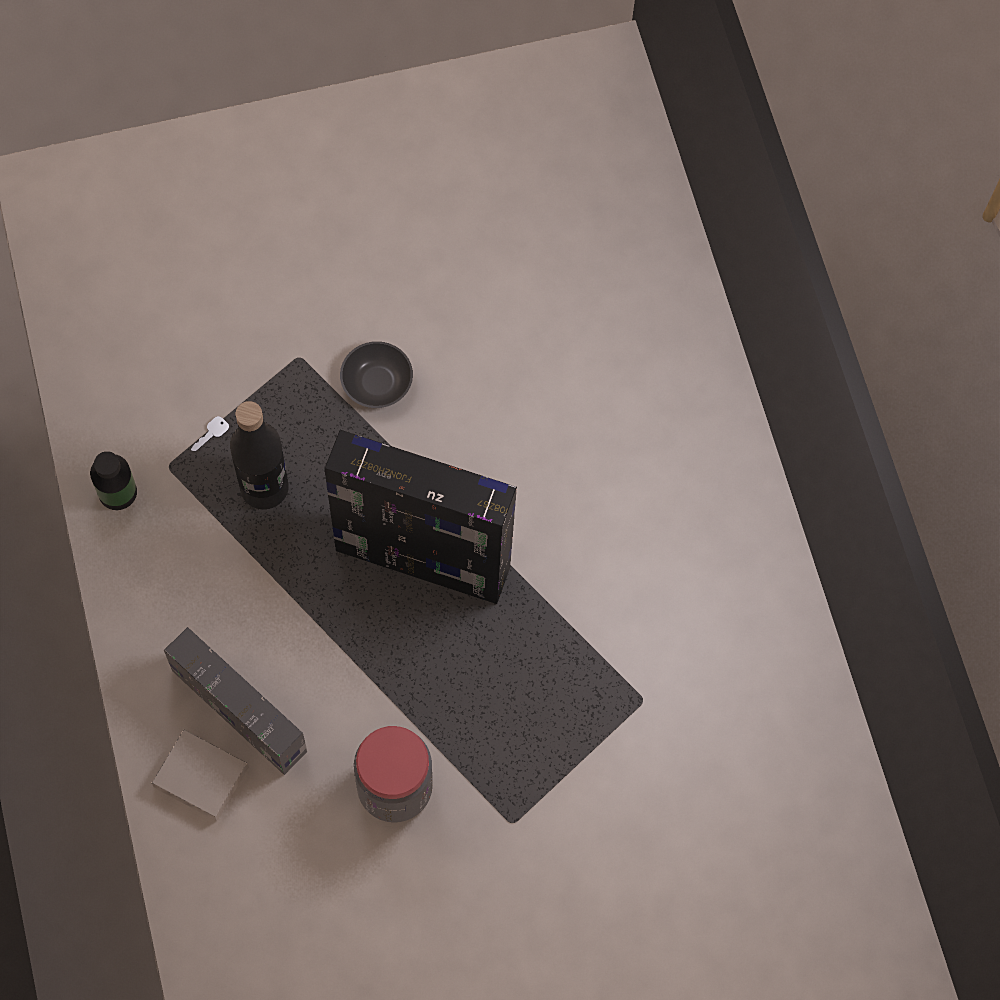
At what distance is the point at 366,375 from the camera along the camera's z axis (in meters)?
2.788

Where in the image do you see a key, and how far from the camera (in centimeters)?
(212, 431), 275.6 centimeters

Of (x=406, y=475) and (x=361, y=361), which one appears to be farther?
(x=361, y=361)

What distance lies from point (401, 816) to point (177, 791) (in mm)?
263

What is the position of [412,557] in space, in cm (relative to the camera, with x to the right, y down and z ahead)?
(-10.4, 6.8, 263.1)

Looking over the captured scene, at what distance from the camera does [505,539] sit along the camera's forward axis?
2518 millimetres

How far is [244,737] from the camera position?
8.585 feet

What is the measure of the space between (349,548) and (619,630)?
341 mm

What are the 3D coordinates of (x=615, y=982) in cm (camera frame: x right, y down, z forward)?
(13.2, 55.1, 253.1)

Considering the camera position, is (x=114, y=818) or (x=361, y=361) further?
(x=114, y=818)

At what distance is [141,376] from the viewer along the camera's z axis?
2785 mm

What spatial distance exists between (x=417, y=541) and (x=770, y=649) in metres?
0.455

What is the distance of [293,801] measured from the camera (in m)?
2.597

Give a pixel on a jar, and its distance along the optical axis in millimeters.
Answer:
[393, 774], 2486 millimeters

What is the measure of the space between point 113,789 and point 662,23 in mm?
1385

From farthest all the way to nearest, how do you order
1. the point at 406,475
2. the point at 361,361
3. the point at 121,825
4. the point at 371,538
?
the point at 121,825
the point at 361,361
the point at 371,538
the point at 406,475

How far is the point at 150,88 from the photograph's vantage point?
3.731 m

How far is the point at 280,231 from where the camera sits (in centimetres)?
286.2

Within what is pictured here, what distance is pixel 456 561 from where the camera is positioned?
259.0 centimetres
